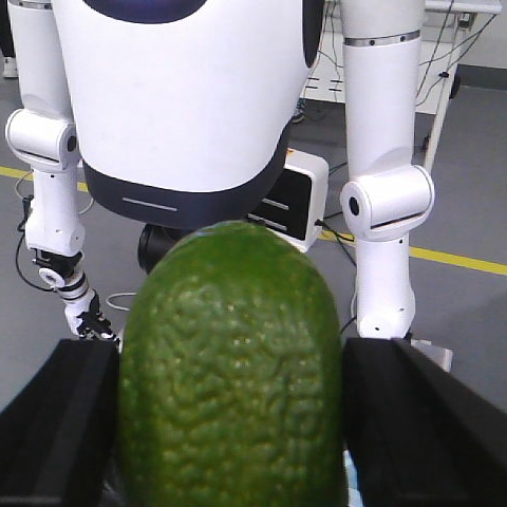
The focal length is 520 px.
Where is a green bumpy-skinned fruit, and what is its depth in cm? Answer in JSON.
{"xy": [229, 382], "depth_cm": 9.5}
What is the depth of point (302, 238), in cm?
191.1
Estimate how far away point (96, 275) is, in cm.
184.4
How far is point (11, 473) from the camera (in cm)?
7.7
